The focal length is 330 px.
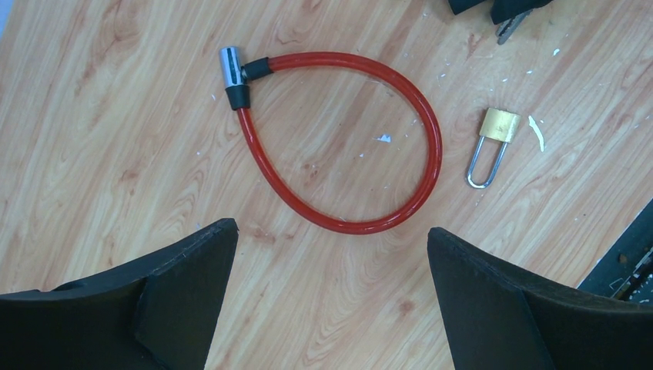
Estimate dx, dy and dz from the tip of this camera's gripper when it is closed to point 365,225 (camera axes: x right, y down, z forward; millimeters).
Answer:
(34, 18, 183)

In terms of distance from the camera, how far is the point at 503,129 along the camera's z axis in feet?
0.961

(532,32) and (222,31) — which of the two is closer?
(532,32)

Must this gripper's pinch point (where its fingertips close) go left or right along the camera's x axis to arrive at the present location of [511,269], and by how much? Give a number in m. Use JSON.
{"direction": "right", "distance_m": 0.052}

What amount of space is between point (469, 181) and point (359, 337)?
0.198 meters

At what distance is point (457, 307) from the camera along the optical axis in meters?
0.112

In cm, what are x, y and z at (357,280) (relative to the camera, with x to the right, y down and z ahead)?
(2.7, 9.6, 34.9)

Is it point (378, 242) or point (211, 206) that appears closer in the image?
point (378, 242)

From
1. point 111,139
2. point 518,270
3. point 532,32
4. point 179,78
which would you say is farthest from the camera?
point 111,139

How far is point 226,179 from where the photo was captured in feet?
1.211

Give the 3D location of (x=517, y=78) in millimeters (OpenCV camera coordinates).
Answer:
(168, -100, 298)

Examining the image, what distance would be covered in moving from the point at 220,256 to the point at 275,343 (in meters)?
0.290

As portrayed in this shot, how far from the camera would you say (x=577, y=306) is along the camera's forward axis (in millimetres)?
62

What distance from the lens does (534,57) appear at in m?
0.294

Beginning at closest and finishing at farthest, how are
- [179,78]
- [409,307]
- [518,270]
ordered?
[518,270] → [409,307] → [179,78]

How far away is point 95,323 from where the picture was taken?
6.2 cm

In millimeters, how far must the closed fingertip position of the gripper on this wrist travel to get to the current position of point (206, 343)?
66

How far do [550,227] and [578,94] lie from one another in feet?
0.397

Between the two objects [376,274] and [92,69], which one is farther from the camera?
[92,69]

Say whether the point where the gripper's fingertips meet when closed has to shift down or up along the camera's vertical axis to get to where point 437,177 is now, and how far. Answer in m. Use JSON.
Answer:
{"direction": "up", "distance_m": 0.029}

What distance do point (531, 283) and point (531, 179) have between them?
0.850 feet

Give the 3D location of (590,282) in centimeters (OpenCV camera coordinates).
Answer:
(24.1, 8.8, 30.7)

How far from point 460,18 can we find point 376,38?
0.253 feet

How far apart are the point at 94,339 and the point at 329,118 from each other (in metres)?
0.296

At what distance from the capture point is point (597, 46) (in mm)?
283

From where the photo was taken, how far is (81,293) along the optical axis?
65 millimetres

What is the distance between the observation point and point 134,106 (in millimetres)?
385
